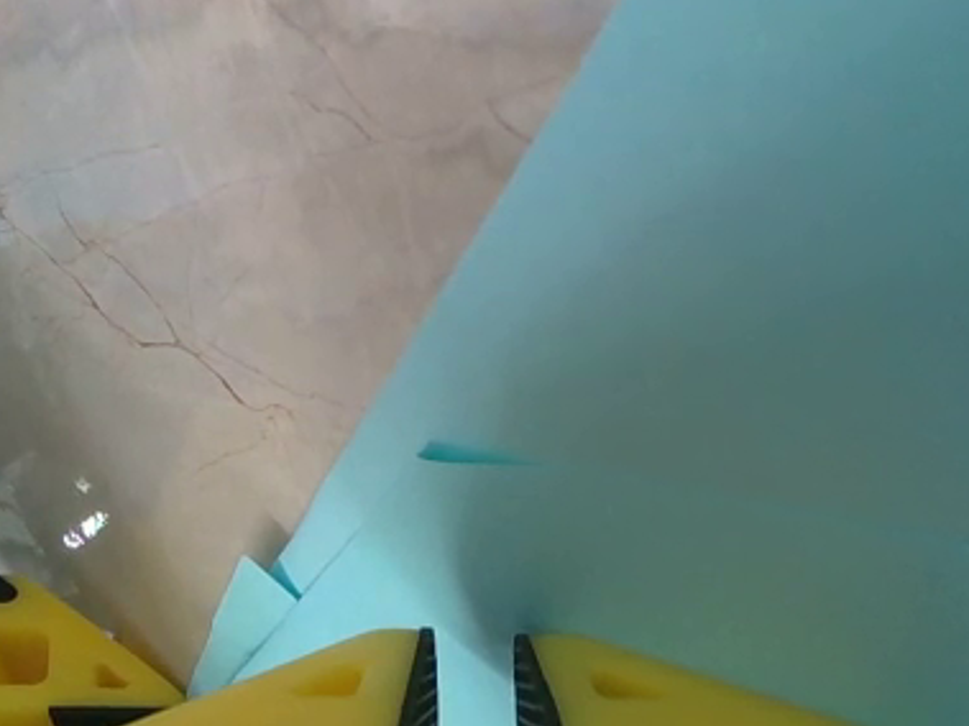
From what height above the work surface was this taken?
The camera is at 5.2 centimeters.
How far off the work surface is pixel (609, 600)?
It's 0.0 centimeters up.
